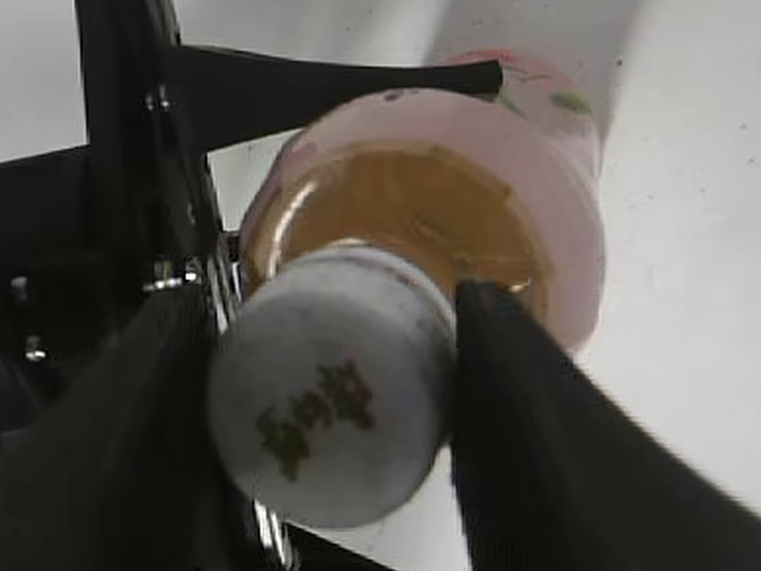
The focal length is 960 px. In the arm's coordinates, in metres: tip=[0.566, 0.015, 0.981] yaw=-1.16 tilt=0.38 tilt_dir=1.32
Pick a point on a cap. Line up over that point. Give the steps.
Cap: pixel (325, 397)
Where the gripper would land: (336, 357)
Offset right in the picture ≈ 0.003 m
Offset up in the picture ≈ 0.003 m
Picture right, in the arm's axes = (cos(yaw), sin(yaw)) = (cos(-1.16), sin(-1.16)) = (0.399, -0.917)
Picture up, in the arm's axes = (-sin(yaw), cos(yaw)) = (0.917, 0.399)
Move = offset right × picture right + offset up × picture up = 0.003 × (0.399, -0.917) + 0.003 × (0.917, 0.399) = (0.004, -0.002) m
New position = tip + move = (0.566, 0.015) + (0.004, -0.002) = (0.570, 0.013) m
Distance to move = √(0.004² + (-0.002)²) = 0.004 m
Already lined up (within 0.02 m)? 0.004 < 0.02, so yes
